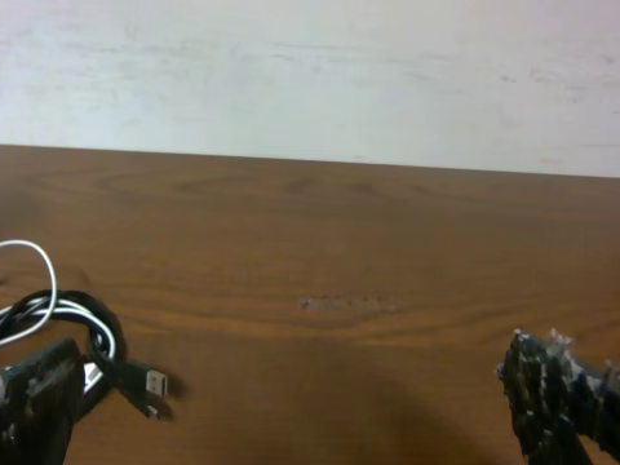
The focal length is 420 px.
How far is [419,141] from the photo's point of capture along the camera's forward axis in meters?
0.597

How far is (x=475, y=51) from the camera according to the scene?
54.0 centimetres

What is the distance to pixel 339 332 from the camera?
32.9 cm

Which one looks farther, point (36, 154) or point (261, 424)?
point (36, 154)

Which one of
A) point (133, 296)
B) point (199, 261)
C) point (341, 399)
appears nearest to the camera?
point (341, 399)

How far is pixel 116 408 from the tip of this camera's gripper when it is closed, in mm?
215

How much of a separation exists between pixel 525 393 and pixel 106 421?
0.248m

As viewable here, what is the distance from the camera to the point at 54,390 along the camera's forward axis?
8.0 cm

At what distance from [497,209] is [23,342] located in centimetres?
50.3

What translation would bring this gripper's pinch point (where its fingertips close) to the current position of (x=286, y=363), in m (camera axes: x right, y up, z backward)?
(-0.012, -0.059, -0.204)

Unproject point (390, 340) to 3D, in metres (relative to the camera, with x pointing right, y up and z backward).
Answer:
(0.062, -0.083, -0.326)

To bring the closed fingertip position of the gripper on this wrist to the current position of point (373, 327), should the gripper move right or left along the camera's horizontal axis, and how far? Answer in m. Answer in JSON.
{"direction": "right", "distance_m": 0.056}

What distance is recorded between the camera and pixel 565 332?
35.1 centimetres

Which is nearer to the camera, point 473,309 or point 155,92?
point 473,309

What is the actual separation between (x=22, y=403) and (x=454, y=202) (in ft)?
1.700

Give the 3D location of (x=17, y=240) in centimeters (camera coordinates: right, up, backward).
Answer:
(-27.7, -0.8, -37.9)

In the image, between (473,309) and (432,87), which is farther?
(432,87)

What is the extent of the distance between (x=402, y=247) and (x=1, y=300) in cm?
36.6

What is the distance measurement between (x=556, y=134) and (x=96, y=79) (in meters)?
0.632

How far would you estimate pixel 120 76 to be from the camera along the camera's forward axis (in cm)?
53.6

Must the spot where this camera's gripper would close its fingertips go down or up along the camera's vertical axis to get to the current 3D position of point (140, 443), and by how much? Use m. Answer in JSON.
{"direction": "down", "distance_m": 0.090}

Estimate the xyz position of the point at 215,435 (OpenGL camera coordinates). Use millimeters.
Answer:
(-57, -123, -249)

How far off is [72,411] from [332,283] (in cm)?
29.9

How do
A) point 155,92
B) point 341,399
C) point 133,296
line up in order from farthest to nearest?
1. point 155,92
2. point 133,296
3. point 341,399

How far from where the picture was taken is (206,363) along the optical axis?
0.293 metres

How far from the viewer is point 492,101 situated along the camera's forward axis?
57.3 cm

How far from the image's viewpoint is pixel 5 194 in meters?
0.468
